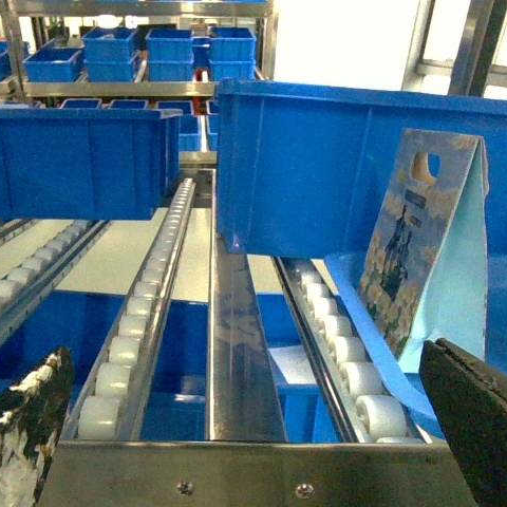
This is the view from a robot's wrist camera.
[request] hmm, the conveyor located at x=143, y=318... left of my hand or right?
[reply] left
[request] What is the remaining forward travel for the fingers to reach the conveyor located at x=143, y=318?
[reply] 22.4 cm
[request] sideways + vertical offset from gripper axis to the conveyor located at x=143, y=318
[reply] 7.0 cm left, then 16.6 cm down
